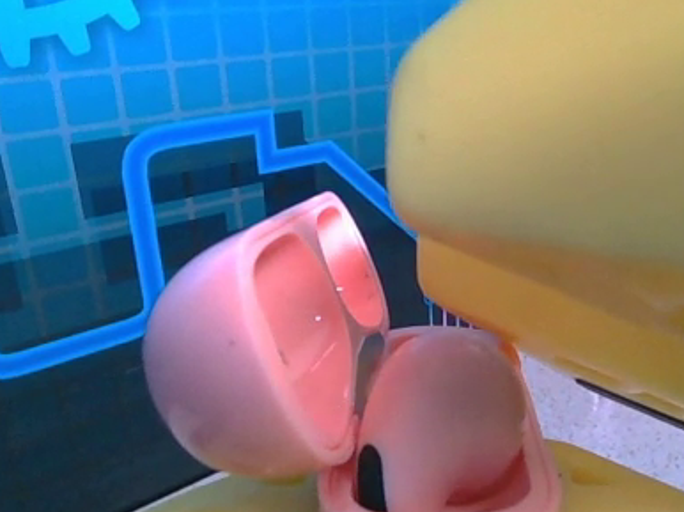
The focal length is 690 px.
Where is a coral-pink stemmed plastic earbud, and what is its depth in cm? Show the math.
Location: (445, 415)
Opposite edges: (363, 414), (521, 434)
Size in pixels = √((521 − 363)² + (434 − 414)²) = 159 px
True size ≈ 1.8 cm
Distance = focal length × true size ÷ size in pixels = 690 × 1.8 ÷ 159 = 7.8 cm
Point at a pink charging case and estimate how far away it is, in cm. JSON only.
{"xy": [275, 424], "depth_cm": 5.7}
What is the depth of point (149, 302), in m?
0.511
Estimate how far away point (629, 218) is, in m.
0.038
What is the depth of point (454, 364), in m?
0.084
